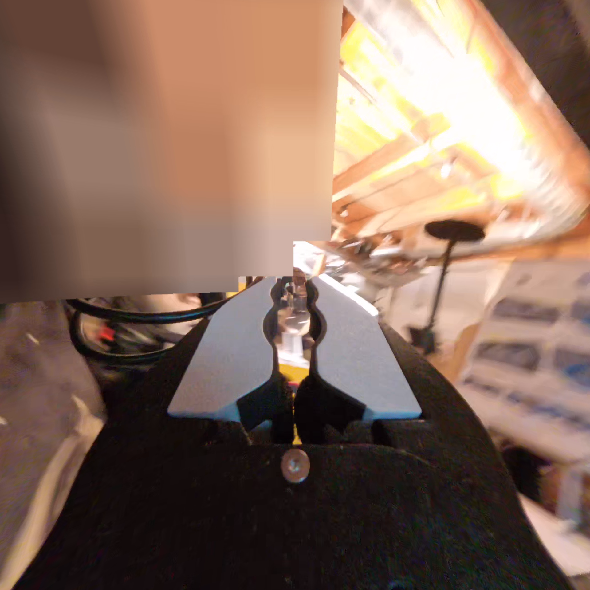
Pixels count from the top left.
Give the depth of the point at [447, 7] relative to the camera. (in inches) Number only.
68.4

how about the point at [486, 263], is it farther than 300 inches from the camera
No

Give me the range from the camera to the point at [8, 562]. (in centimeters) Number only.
12.8

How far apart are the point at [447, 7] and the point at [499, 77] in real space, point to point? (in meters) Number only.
0.716

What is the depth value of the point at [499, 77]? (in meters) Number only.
2.033

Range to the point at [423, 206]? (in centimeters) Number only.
399.5

